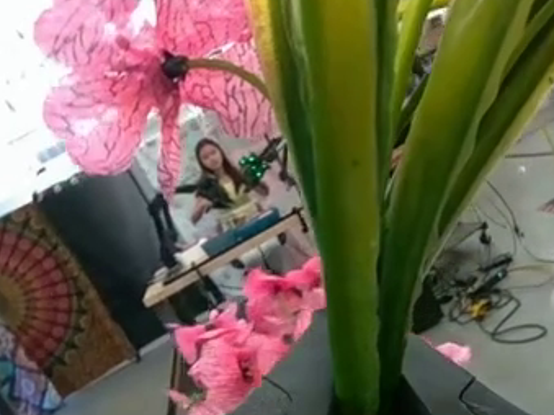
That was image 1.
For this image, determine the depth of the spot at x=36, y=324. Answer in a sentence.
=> The camera is separated from the spot at x=36, y=324 by 4.93 metres.
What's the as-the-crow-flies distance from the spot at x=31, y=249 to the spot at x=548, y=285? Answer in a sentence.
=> The spot at x=31, y=249 and the spot at x=548, y=285 sit about 4.34 metres from each other.
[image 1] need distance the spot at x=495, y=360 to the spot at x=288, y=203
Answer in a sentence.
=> The Euclidean distance from the spot at x=495, y=360 to the spot at x=288, y=203 measures 1.39 metres.
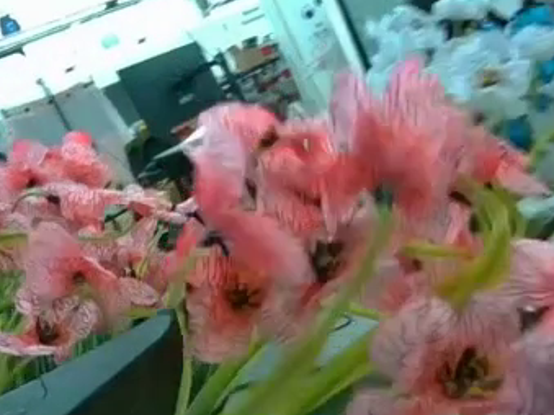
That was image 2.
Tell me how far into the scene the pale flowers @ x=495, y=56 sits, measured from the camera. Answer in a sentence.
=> In camera coordinates, the pale flowers @ x=495, y=56 have a depth of 0.23 metres.
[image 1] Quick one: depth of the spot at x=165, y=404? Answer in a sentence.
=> The depth at the spot at x=165, y=404 is 3.65 metres.
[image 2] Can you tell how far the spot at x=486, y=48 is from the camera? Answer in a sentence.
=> The distance between the lens and the spot at x=486, y=48 is 0.23 metres.
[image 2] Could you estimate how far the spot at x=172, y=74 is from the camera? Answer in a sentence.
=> The photo places the spot at x=172, y=74 at a depth of 3.34 metres.
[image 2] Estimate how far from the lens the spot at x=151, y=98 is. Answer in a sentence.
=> From the lens, the spot at x=151, y=98 is about 3.27 metres away.
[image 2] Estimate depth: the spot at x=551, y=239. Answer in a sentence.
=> The distance from the camera to the spot at x=551, y=239 is 0.66 metres.
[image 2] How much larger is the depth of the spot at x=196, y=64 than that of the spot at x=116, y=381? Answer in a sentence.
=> The distance from the camera to the spot at x=196, y=64 exceeds that to the spot at x=116, y=381 by 3.34 metres.
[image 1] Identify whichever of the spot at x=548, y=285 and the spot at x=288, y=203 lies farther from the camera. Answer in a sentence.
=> As for the spot at x=548, y=285 and the spot at x=288, y=203, the farther away is the spot at x=288, y=203.
